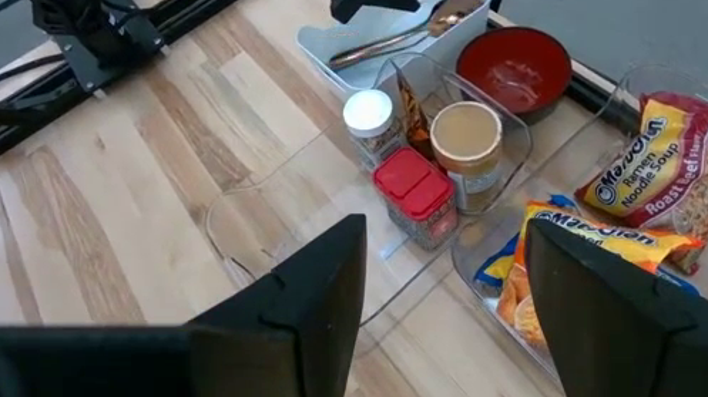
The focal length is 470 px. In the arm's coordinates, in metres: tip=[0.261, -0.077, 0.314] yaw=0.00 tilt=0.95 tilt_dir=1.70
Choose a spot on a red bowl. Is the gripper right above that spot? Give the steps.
Red bowl: pixel (514, 69)
Where the gripper would land: (487, 395)
Gap right in the picture ~ 0.061 m
Gap up in the picture ~ 0.312 m
Picture right, in the arm's axes = (cos(yaw), sin(yaw)) = (cos(0.00), sin(0.00)) = (1.000, 0.000)
Picture up, in the arm's axes = (-sin(yaw), cos(yaw)) = (0.000, 1.000)
Move = gap right * picture right + gap up * picture up = 0.061 * (1.000, 0.000) + 0.312 * (0.000, 1.000) = (0.061, 0.312) m
Goal = tip + move = (0.261, -0.077) + (0.061, 0.312) = (0.322, 0.235) m
Distance to move = sqrt(0.061**2 + 0.312**2) = 0.318 m
Lined up (within 0.02 m)? 0.318 >= 0.02, so no
